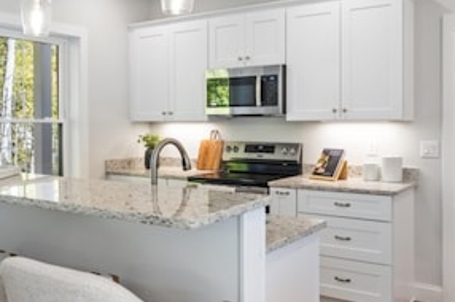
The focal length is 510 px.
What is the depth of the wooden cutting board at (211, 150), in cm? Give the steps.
Endpoints: (213, 129), (207, 171)
True span ≈ 40.2 cm
Span in the image = √((213 − 207)² + (171 − 129)²) = 42 px
Distance = focal length × true span / span in the image = 510 × 40.2 / 42 = 488.1 cm
